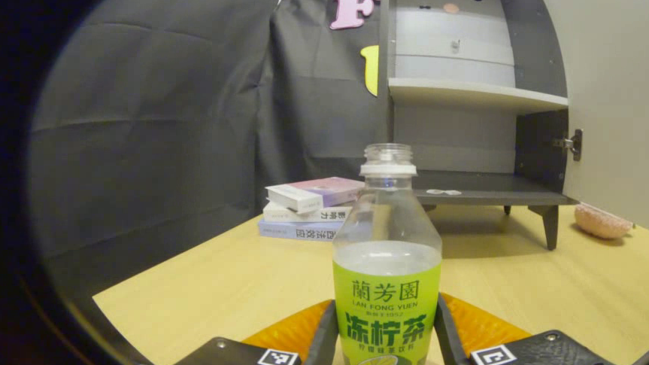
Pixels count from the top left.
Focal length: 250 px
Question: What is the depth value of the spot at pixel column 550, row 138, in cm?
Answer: 33.1 centimetres

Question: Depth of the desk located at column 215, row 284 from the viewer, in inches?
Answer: 13.6 inches

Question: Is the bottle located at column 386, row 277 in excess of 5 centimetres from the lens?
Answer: yes

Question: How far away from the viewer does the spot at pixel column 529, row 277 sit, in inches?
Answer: 10.4 inches

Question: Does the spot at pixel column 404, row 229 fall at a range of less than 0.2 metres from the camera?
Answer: yes

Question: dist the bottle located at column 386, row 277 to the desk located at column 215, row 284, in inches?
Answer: 14.3 inches

